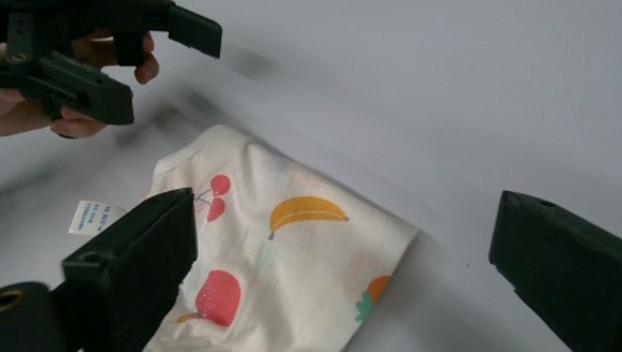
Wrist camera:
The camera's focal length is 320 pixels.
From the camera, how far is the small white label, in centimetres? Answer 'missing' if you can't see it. 18.9
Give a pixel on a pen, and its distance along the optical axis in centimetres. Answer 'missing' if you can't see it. missing
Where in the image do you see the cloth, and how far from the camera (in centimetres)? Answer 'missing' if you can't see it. (294, 248), 16.5 centimeters
